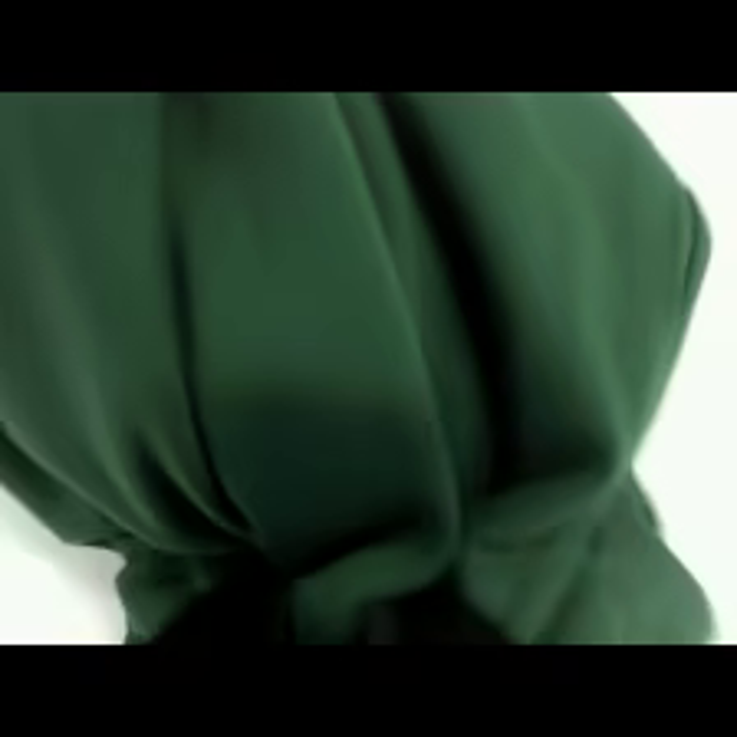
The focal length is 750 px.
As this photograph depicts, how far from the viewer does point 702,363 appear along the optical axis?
0.199 meters

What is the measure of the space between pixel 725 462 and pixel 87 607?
0.178 m

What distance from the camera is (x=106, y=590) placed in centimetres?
19.9

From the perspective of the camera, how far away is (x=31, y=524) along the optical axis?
0.627 ft

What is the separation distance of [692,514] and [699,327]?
2.10 inches

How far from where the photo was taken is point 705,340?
19.8cm

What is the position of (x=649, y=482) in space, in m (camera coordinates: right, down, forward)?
(0.090, 0.020, 0.207)

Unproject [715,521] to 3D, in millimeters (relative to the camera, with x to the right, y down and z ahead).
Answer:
(111, 32, 213)

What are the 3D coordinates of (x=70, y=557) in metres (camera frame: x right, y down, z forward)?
(-0.065, 0.038, 0.195)

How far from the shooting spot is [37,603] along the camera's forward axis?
0.651 ft

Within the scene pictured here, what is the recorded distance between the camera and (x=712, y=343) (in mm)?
198

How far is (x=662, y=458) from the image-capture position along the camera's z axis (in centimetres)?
20.6

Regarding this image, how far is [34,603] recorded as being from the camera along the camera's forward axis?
198 millimetres

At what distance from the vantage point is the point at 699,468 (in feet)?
0.683
